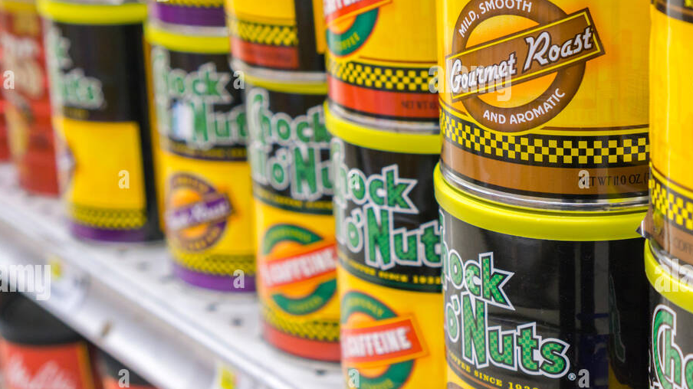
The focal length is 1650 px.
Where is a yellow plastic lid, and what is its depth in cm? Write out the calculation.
Position in the image: (535, 217)
Edge pixels: (435, 200), (638, 233)
Size in the image = √((638 − 435)² + (233 − 200)²) = 206 px
True size ≈ 6.9 cm
Depth = focal length × true size ÷ size in the image = 1650 × 6.9 ÷ 206 = 55.3 cm
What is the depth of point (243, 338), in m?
0.743
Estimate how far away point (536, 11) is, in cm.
53.0
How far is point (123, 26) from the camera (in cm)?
81.7
